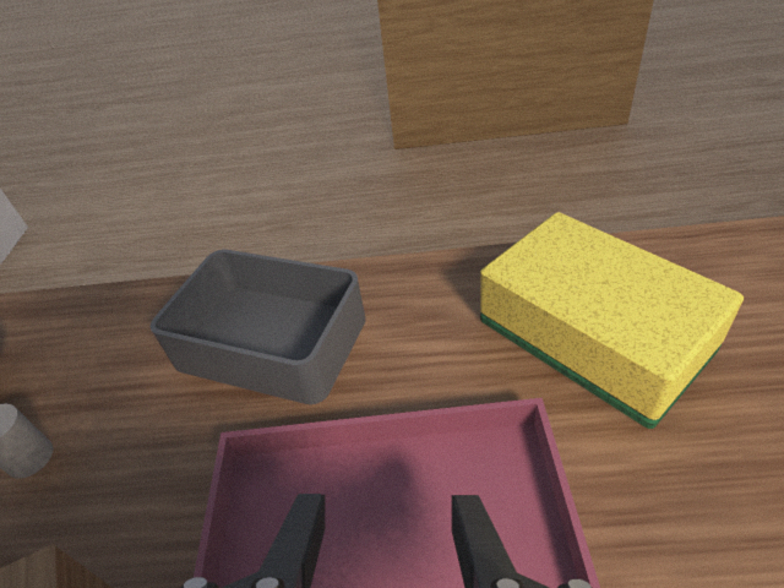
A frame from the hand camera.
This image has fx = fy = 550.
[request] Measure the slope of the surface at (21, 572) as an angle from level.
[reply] 0 degrees
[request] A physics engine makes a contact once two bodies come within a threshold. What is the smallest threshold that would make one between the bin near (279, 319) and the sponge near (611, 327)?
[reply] 6 cm
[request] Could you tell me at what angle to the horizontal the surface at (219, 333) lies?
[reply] 0 degrees
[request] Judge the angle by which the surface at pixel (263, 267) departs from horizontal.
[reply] 90 degrees
